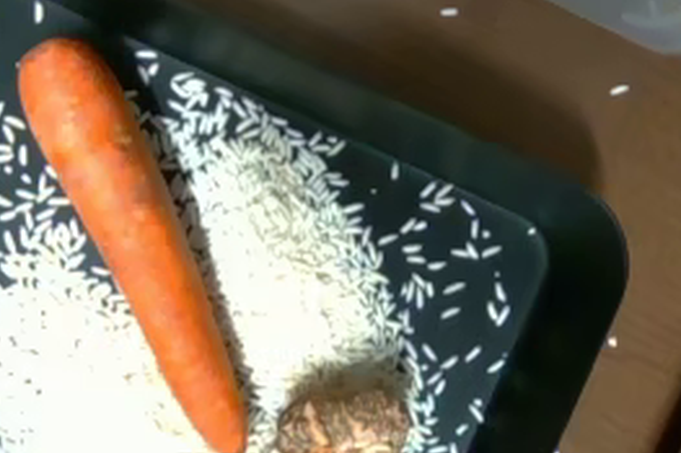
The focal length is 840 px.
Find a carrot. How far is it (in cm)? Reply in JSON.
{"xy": [76, 104], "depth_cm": 24.0}
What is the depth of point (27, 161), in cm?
26.5
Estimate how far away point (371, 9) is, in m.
0.28
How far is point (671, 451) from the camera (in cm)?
28.7
